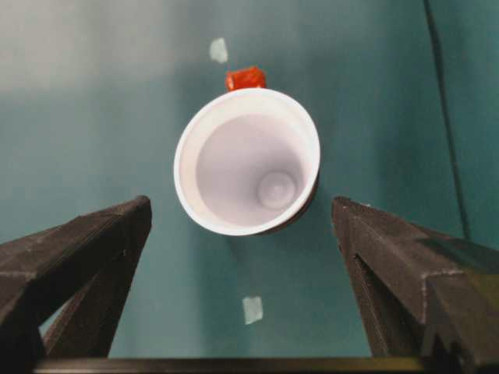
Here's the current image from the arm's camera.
- the cup est. width: 8cm
